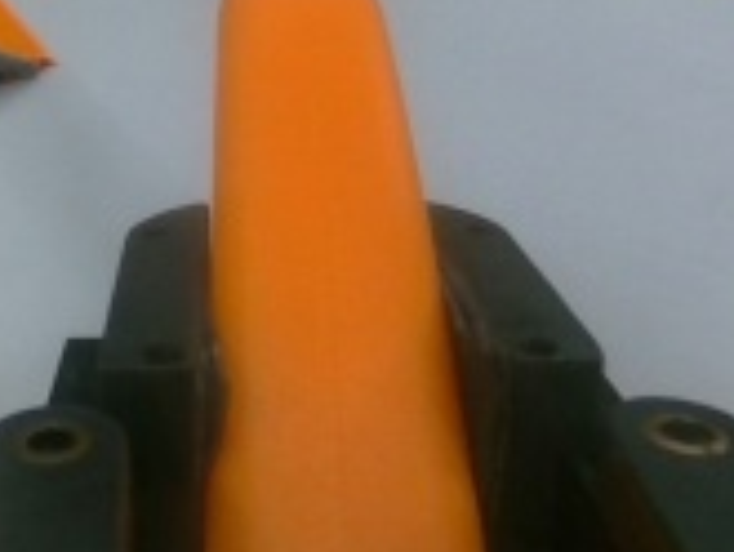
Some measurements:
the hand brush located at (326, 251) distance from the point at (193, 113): 16.1 cm.
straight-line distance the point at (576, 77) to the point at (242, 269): 19.8 cm.
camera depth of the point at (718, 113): 26.2 cm.
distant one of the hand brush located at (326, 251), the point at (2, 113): The point at (2, 113).
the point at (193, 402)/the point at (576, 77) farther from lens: The point at (576, 77).
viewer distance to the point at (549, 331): 8.0 cm.
